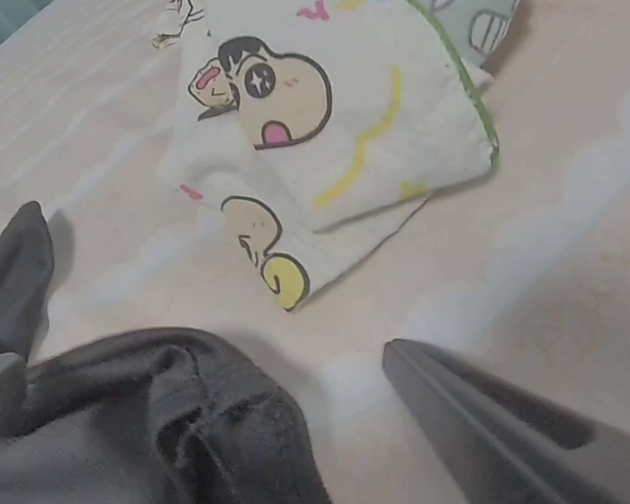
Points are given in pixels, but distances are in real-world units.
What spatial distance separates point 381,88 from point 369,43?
14 mm

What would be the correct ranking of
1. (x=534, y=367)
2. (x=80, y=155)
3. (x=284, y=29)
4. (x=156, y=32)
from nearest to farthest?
(x=534, y=367)
(x=284, y=29)
(x=80, y=155)
(x=156, y=32)

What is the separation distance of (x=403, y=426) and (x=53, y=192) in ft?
0.671

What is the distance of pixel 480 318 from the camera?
9.8 cm

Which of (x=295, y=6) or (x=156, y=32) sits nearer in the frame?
(x=295, y=6)

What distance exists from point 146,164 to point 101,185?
1.14 inches

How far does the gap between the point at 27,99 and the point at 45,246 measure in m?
0.272

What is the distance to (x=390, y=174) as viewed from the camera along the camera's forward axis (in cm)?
10.5

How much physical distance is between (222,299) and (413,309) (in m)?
0.055

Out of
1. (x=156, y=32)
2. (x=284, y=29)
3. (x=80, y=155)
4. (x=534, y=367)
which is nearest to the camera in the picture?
(x=534, y=367)

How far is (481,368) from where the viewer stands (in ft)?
0.304

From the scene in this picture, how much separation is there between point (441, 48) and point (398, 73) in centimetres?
1.3

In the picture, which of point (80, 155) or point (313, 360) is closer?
point (313, 360)

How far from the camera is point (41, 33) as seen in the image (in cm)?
50.8

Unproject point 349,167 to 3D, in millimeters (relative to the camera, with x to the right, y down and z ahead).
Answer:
(9, -22, 106)

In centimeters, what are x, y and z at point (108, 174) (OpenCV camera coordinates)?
(-10.1, -3.6, 18.1)

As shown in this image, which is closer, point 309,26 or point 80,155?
point 309,26

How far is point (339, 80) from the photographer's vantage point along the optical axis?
10.4 centimetres

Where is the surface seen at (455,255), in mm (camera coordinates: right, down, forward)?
(36, 2, 107)

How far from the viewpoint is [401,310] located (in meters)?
0.105

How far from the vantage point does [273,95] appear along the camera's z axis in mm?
110

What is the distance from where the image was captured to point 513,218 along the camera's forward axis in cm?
10.6

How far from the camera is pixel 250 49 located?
113 millimetres
